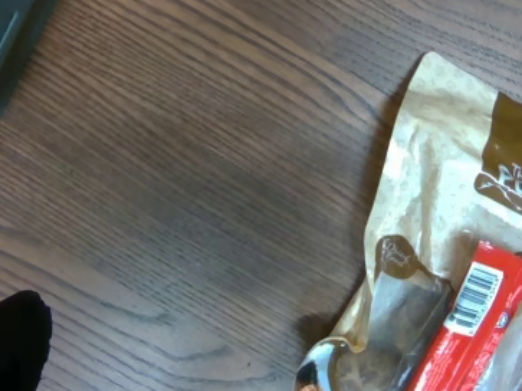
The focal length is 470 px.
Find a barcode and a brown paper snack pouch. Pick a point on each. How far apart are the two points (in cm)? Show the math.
Barcode: at (483, 279), depth ≈ 20.3 cm
Brown paper snack pouch: at (495, 178), depth ≈ 21.2 cm
Offset in the image plane ≈ 4.4 cm
Depth offset = 21.2 - 20.3 = 0.9 cm
Straight-line distance = √(offset in the image plane² + depth offset²) = √(4.4² + 0.9²) = 4.5 cm
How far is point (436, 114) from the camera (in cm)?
22.3
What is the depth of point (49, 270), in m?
0.258
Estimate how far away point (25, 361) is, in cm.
8.4
